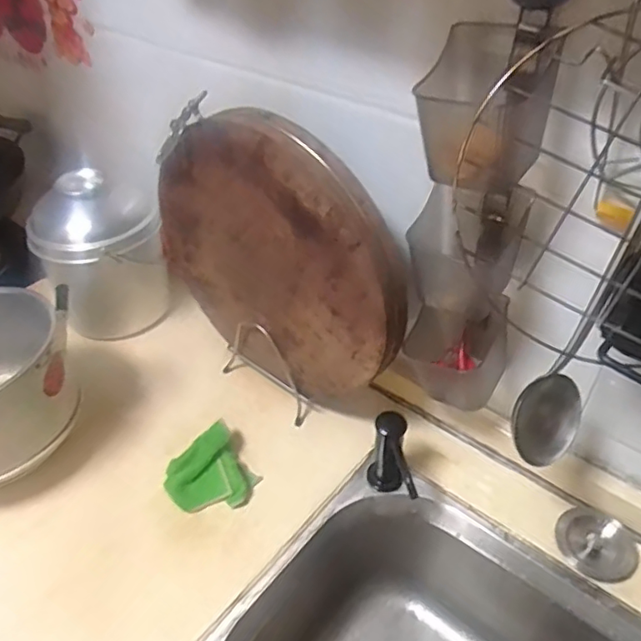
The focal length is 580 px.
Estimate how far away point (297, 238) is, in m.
0.694
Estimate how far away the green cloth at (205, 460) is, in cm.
72.6
